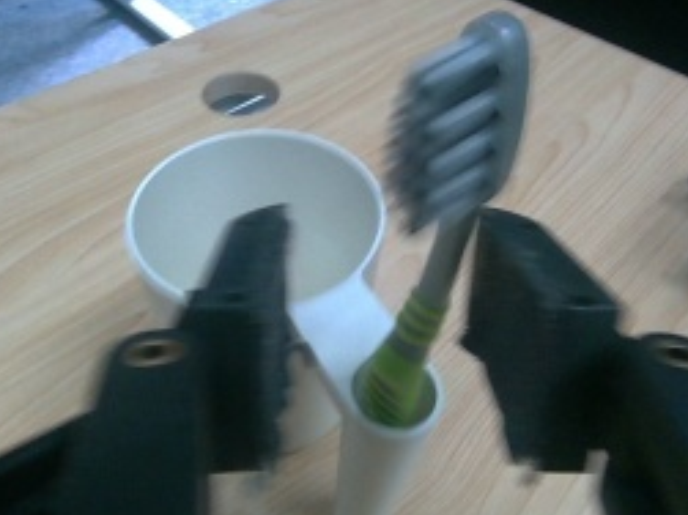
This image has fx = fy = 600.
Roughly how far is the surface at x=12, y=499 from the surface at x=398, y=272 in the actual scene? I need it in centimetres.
I'd say 23.4 cm.

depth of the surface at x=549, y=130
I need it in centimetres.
It's about 37.1 cm away.

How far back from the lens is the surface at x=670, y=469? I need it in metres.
That's 0.060 m.

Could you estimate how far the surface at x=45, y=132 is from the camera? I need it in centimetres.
Looks like 34.0 cm.

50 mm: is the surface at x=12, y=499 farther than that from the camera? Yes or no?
yes

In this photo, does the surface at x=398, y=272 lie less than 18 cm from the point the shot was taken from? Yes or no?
no

